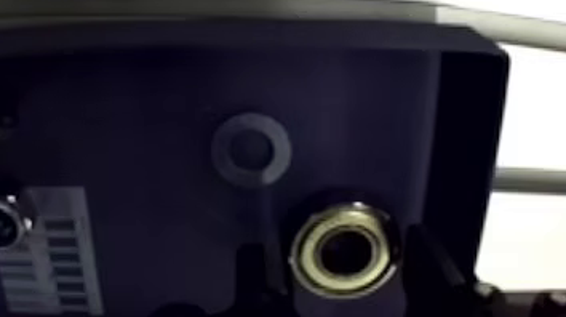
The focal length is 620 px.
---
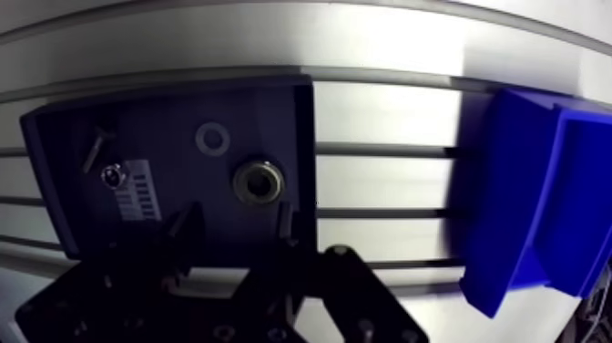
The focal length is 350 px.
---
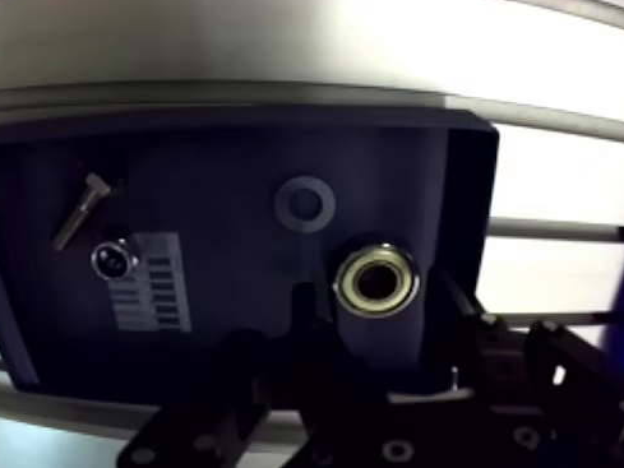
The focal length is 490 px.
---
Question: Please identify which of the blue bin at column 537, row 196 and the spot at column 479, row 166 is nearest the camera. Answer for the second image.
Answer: The blue bin at column 537, row 196

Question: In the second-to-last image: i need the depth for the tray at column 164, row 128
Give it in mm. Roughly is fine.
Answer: Around 218 millimeters

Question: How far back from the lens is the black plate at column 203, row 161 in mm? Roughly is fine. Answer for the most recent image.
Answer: Around 181 millimeters

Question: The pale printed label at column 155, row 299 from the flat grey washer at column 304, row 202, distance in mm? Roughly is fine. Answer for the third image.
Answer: Around 80 millimeters

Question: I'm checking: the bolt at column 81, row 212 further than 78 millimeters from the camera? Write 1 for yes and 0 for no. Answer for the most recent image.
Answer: 1

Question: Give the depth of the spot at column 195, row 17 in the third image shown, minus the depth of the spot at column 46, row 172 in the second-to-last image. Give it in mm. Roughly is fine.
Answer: -45 millimeters

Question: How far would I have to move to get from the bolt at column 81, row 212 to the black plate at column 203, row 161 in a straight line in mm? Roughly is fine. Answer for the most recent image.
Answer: Around 52 millimeters

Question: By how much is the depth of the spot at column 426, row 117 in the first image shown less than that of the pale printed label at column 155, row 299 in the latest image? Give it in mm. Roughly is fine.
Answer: 28 millimeters

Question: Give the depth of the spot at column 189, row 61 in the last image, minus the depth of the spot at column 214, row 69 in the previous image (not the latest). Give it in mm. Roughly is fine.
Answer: -39 millimeters

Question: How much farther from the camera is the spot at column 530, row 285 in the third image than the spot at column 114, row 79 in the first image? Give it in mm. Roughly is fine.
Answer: 47 millimeters

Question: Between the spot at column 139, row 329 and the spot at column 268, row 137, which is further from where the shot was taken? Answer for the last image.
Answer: The spot at column 139, row 329

